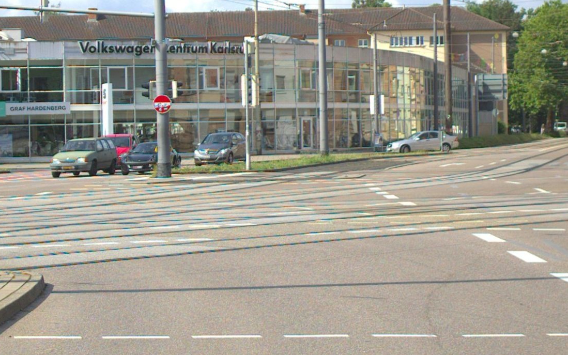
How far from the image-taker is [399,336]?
13934 mm

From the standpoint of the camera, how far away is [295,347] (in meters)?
13.2

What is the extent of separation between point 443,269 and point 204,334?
262 inches

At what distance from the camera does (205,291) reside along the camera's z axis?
17663 millimetres

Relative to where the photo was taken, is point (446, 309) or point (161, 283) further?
point (161, 283)

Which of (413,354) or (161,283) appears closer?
(413,354)

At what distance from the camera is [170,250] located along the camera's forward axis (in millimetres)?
22864

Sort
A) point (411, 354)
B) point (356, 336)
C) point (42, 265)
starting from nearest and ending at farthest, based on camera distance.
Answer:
point (411, 354)
point (356, 336)
point (42, 265)

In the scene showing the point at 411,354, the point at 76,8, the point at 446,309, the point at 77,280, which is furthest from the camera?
the point at 76,8

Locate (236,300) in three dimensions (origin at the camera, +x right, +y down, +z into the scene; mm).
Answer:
(-448, 1159, 16812)

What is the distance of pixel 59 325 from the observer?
565 inches

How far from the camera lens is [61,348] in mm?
12882

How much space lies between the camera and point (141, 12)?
58.4 metres

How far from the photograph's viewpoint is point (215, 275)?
19.4 m

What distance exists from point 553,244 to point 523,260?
92.9 inches

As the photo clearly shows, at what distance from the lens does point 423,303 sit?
1670 centimetres

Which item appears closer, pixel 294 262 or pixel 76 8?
pixel 294 262

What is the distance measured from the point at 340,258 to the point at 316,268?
1.67 meters

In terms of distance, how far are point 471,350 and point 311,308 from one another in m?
3.30

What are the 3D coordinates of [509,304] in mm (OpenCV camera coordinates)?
(2111, 1184, 16716)

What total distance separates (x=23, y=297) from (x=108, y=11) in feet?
143

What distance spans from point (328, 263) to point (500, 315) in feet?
18.0

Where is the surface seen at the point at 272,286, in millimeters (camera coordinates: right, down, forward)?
(-116, 1115, 18293)
